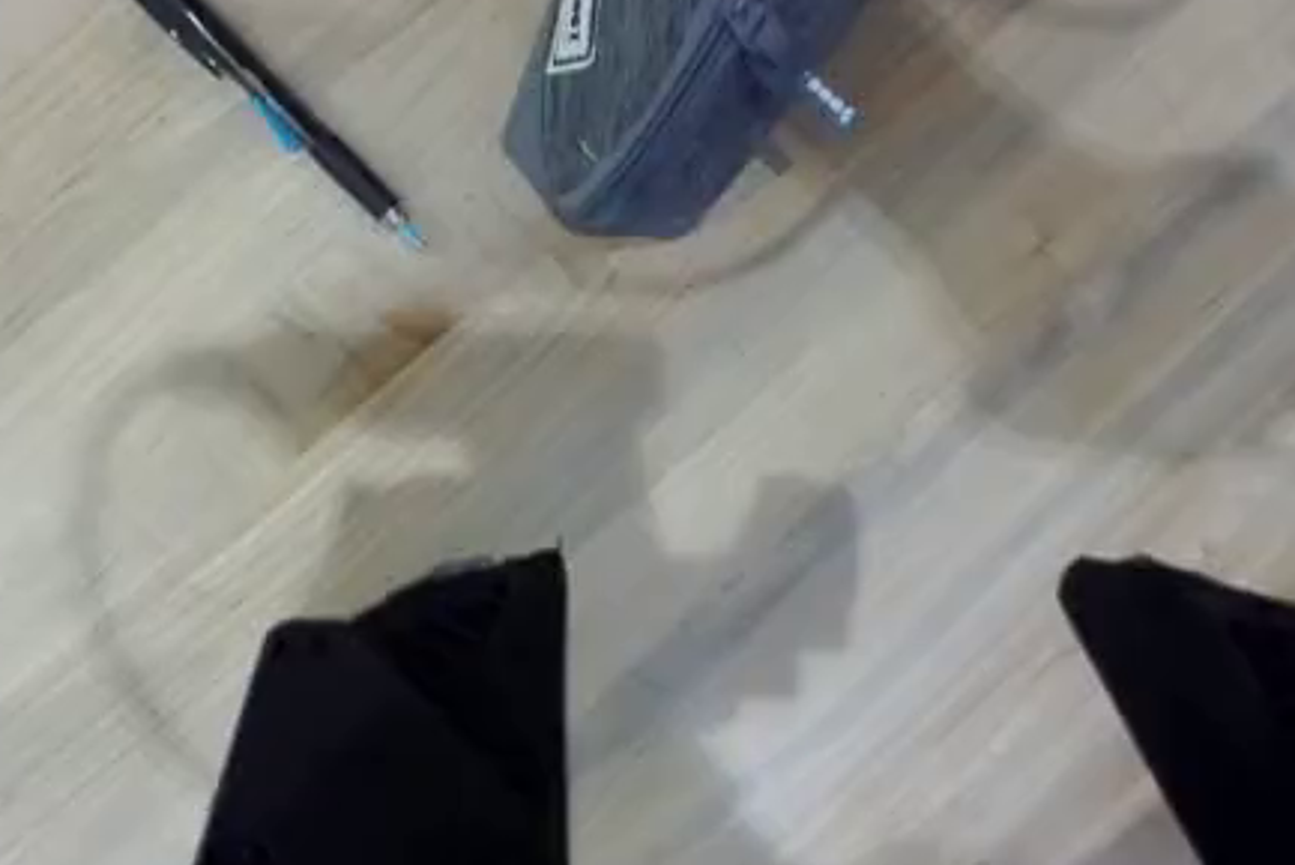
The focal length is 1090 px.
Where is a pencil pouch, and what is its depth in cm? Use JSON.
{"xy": [680, 55], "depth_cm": 31.1}
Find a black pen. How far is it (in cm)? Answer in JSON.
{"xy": [174, 7], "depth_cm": 36.4}
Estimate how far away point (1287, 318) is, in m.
0.44
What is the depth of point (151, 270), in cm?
37.5
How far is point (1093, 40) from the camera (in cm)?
42.2
